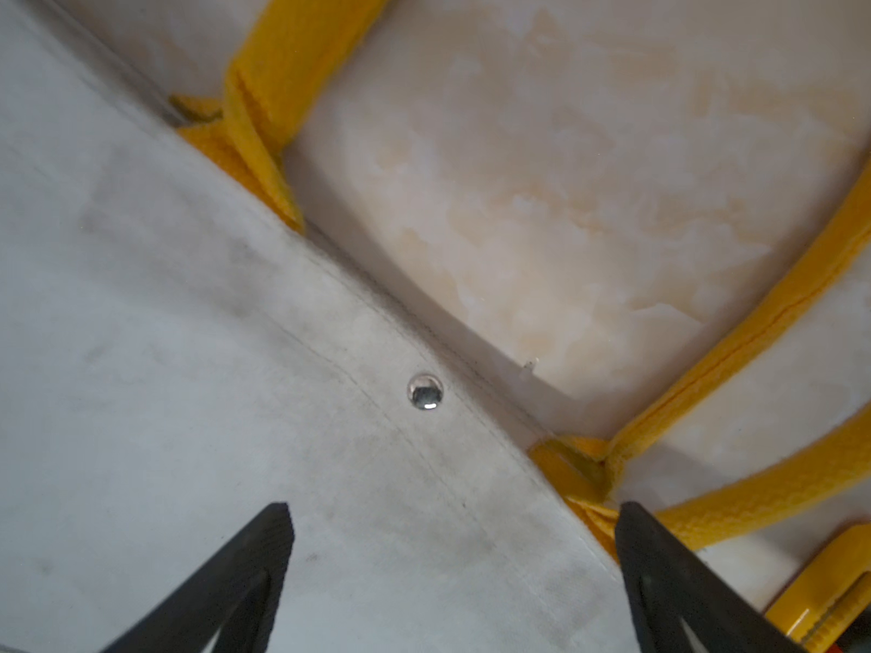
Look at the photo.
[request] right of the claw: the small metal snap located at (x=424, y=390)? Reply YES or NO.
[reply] NO.
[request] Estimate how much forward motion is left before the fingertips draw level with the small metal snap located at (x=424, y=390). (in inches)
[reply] 1.5 in along the approach axis.
